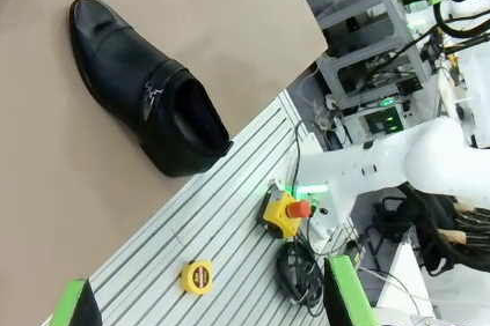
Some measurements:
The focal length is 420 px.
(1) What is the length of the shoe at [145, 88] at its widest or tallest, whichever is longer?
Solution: 26.7 centimeters
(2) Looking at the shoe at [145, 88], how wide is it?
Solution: 10.0 centimeters
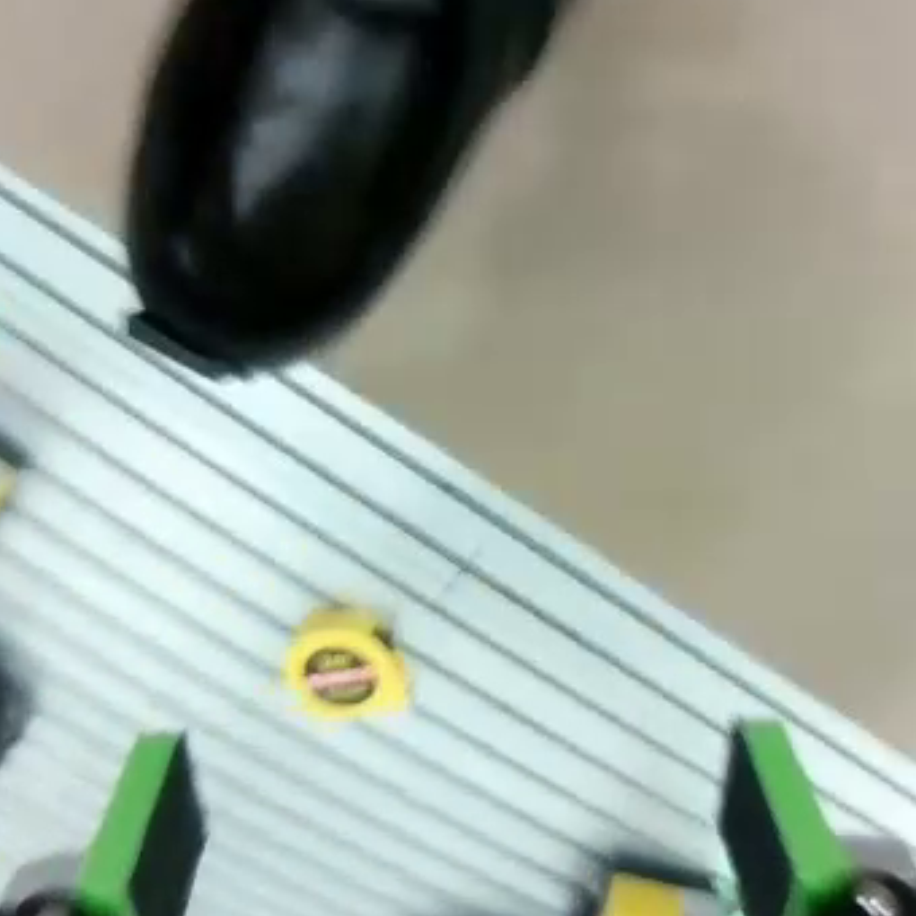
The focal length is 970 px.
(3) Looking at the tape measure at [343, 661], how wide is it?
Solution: 6.0 centimeters
